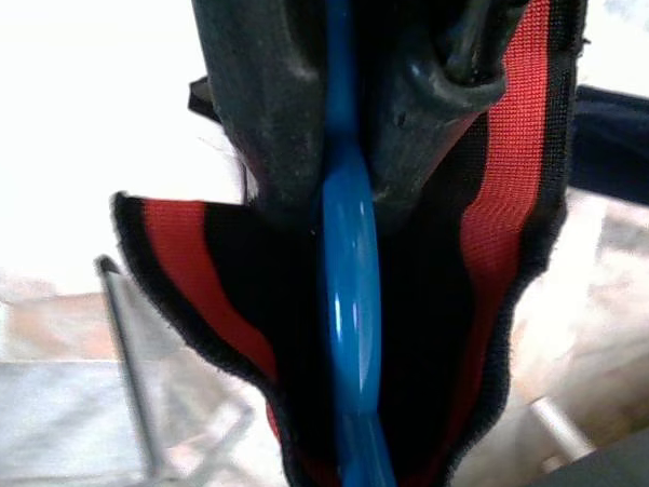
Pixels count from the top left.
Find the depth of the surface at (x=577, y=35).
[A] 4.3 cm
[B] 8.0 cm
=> B
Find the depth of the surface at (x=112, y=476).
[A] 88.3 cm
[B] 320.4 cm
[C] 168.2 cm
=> A
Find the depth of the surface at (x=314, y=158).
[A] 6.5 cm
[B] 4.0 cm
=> A
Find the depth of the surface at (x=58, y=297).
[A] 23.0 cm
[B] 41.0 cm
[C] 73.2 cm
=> C
